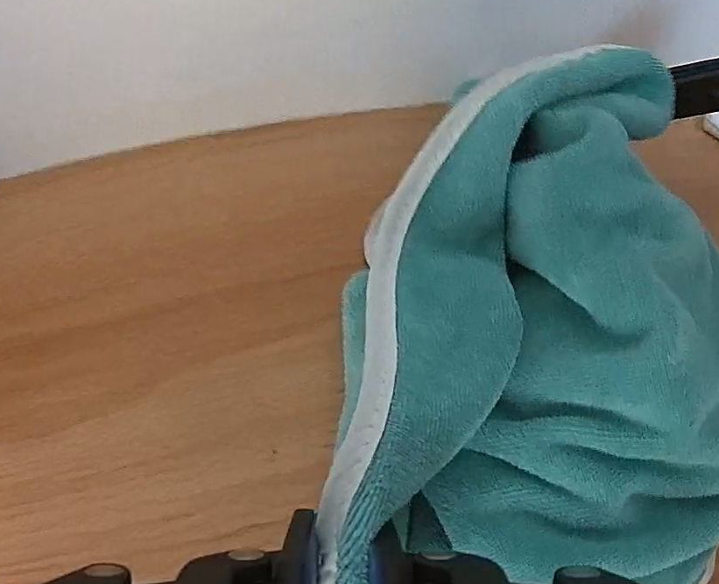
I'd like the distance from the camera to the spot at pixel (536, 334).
Its depth is about 178 millimeters.
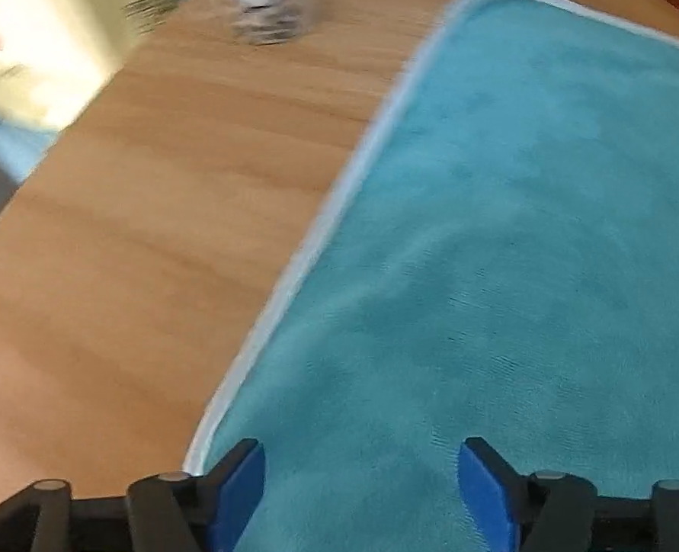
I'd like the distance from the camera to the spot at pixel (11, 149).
Its depth is about 528 millimeters.
